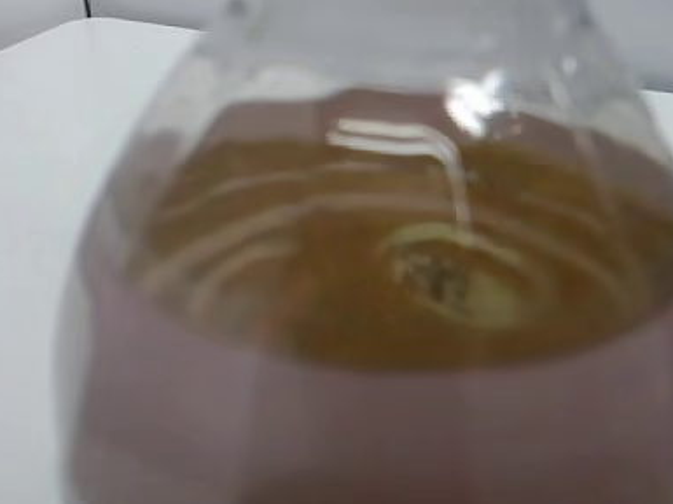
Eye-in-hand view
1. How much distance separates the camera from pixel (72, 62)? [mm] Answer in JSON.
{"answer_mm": 506}
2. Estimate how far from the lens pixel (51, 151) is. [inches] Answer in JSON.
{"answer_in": 16}
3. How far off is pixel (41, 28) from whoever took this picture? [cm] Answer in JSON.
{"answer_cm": 59}
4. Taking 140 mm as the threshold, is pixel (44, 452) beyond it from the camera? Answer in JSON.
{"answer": true}
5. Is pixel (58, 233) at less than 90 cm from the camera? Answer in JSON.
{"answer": true}
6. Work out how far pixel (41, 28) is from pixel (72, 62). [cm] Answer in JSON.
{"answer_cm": 10}
